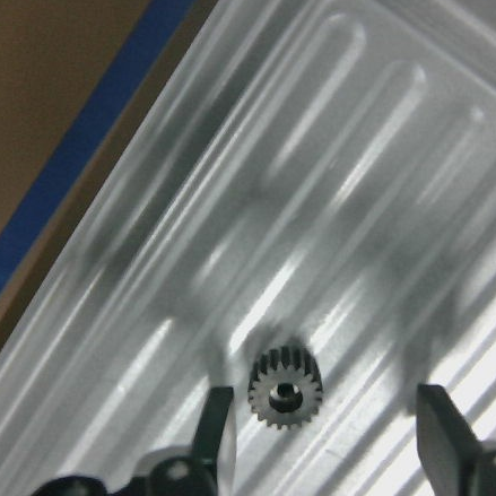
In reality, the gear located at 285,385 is 2.1 cm wide.
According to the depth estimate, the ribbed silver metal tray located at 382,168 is 14.5 cm from the camera.
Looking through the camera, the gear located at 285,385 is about 15.1 cm away.
